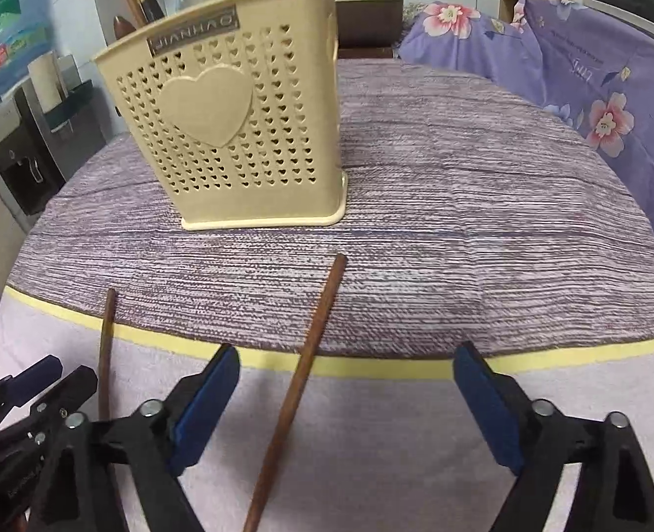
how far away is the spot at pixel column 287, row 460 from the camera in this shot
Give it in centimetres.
11.8 centimetres, roughly.

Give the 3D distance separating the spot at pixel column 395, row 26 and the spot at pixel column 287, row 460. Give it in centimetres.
approx 77.3 centimetres

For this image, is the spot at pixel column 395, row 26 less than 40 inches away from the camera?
Yes.

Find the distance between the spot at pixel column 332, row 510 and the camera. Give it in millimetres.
That's 102 millimetres.

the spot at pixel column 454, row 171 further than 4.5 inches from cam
Yes.

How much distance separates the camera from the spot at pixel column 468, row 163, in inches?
Looks like 9.1 inches.

